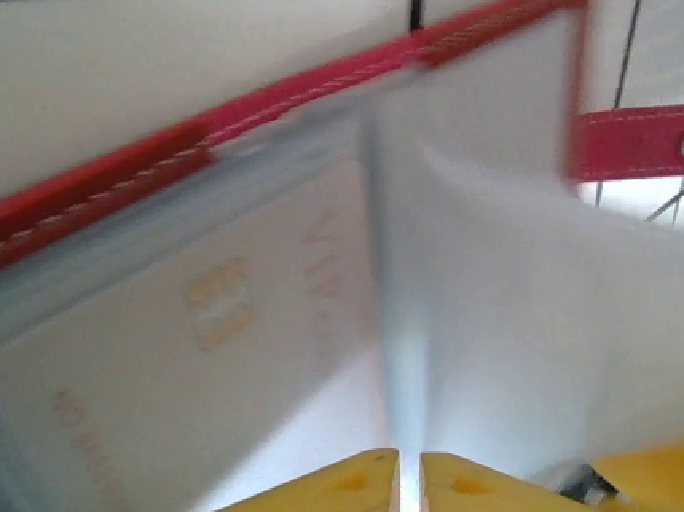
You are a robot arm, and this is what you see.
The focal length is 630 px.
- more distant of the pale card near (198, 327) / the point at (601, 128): the point at (601, 128)
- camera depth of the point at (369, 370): 12.0 centimetres
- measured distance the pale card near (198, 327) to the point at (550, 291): 5.5 centimetres
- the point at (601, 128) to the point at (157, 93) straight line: 13.0 centimetres
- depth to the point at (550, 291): 10.0 centimetres
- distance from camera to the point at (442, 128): 11.8 centimetres
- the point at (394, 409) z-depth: 12.8 centimetres
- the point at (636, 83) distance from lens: 19.1 centimetres
